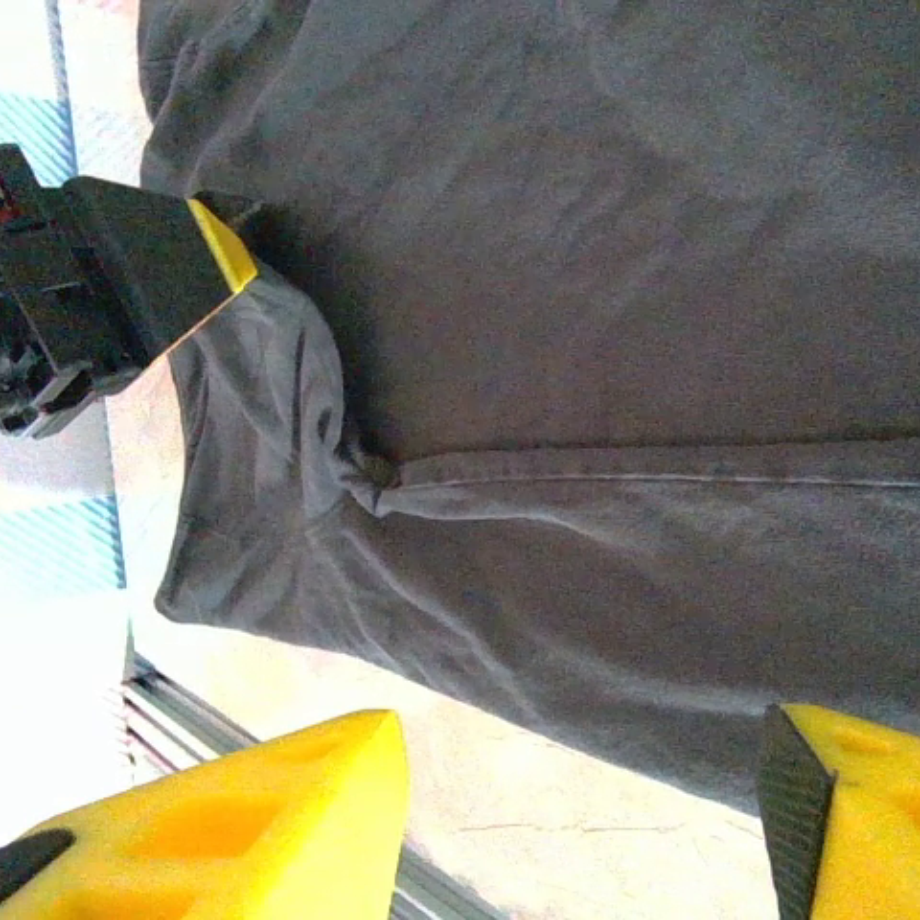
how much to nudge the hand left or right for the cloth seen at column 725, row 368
44 millimetres to the right

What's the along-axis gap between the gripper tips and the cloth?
145 millimetres

